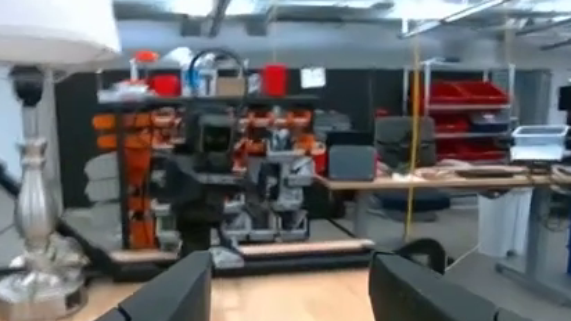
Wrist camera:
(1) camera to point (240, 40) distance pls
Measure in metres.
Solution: 5.0 m.
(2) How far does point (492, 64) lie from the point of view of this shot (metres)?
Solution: 5.5 m.
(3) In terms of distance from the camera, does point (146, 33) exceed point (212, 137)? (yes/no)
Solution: Yes.
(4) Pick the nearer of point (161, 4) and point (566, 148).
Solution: Point (566, 148).
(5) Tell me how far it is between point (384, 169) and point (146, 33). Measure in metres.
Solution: 3.3 m.
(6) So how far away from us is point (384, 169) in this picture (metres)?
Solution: 2.6 m.
